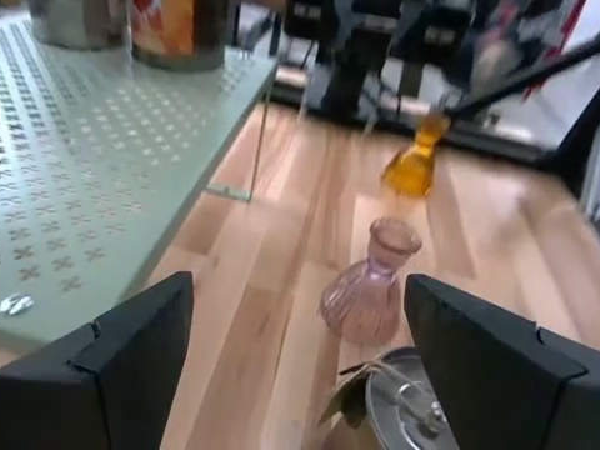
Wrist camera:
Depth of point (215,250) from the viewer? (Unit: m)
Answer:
0.406 m
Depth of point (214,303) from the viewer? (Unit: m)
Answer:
0.357 m
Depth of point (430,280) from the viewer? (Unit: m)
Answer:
0.100 m
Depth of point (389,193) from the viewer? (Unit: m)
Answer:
0.555 m
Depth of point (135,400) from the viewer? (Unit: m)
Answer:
0.068 m
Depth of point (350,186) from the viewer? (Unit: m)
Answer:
0.547 m
